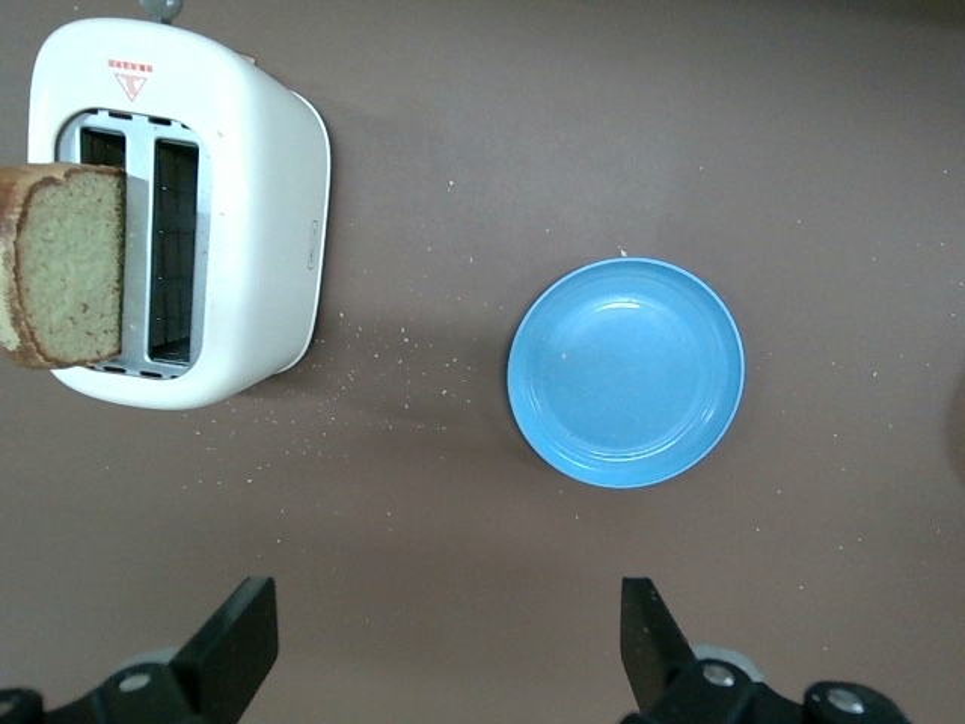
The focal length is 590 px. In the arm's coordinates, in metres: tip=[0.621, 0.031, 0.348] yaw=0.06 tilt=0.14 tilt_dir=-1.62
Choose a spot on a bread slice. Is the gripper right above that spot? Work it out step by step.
Bread slice: at (62, 210)
Going straight down, the gripper lands at: (481, 347)
Offset right in the image ~ -0.204 m
Offset up in the image ~ 0.112 m
Image right, in the arm's axes = (cos(yaw), sin(yaw)) = (cos(0.06), sin(0.06)) = (0.998, 0.060)
Image up, in the arm's axes = (-sin(yaw), cos(yaw)) = (-0.060, 0.998)
Move = offset right * image right + offset up * image up = -0.204 * (0.998, 0.060) + 0.112 * (-0.060, 0.998) = (-0.210, 0.100) m
New position = tip + move = (0.621, 0.031) + (-0.210, 0.100) = (0.411, 0.131) m
Length of the move = sqrt((-0.210)**2 + 0.100**2) = 0.233 m
Lined up (within 0.02 m)? 0.233 >= 0.02, so no
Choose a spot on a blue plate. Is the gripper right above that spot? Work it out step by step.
Blue plate: at (628, 353)
Going straight down, the gripper lands at: (481, 347)
Offset right in the image ~ 0.126 m
Offset up in the image ~ -0.006 m
Image right, in the arm's axes = (cos(yaw), sin(yaw)) = (cos(0.06), sin(0.06)) = (0.998, 0.060)
Image up, in the arm's axes = (-sin(yaw), cos(yaw)) = (-0.060, 0.998)
Move = offset right * image right + offset up * image up = 0.126 * (0.998, 0.060) + (-0.006) * (-0.060, 0.998) = (0.126, 0.002) m
New position = tip + move = (0.621, 0.031) + (0.126, 0.002) = (0.747, 0.033) m
Length of the move = sqrt(0.126**2 + 0.002**2) = 0.126 m
Lined up (within 0.02 m)? 0.126 >= 0.02, so no
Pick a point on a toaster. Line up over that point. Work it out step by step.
Toaster: at (222, 151)
Going straight down, the gripper lands at: (481, 347)
Offset right in the image ~ -0.138 m
Offset up in the image ~ 0.145 m
Image right, in the arm's axes = (cos(yaw), sin(yaw)) = (cos(0.06), sin(0.06)) = (0.998, 0.060)
Image up, in the arm's axes = (-sin(yaw), cos(yaw)) = (-0.060, 0.998)
Move = offset right * image right + offset up * image up = -0.138 * (0.998, 0.060) + 0.145 * (-0.060, 0.998) = (-0.146, 0.136) m
New position = tip + move = (0.621, 0.031) + (-0.146, 0.136) = (0.475, 0.167) m
Length of the move = sqrt((-0.146)**2 + 0.136**2) = 0.200 m
Lined up already (within 0.02 m)? 0.200 >= 0.02, so no
